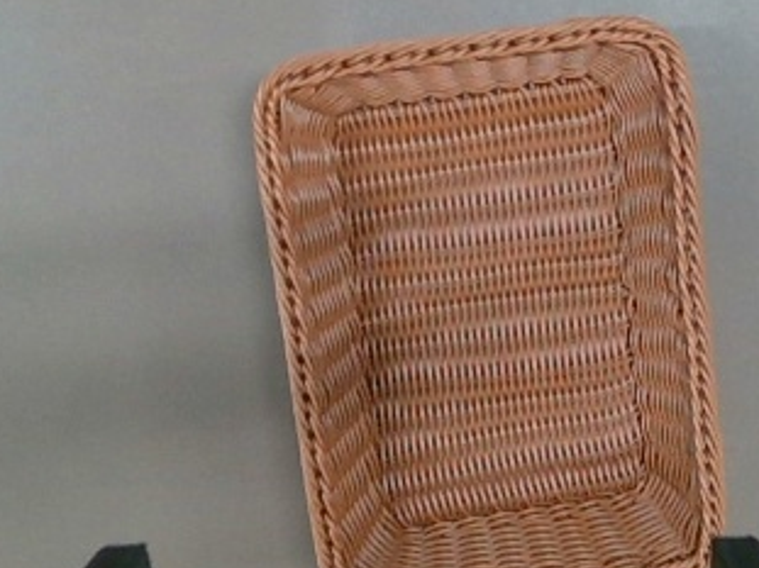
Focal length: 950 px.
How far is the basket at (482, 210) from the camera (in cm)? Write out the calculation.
Real size ~ 24.2 cm
Edge pixels: (287, 346), (703, 294)
Apparent size = sqrt((703 - 287)**2 + (346 - 294)**2) = 419 px
Depth = focal length * real size / apparent size = 950 * 24.2 / 419 = 54.9 cm
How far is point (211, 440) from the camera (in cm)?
60.9
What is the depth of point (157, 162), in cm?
58.5
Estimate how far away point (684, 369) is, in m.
0.55
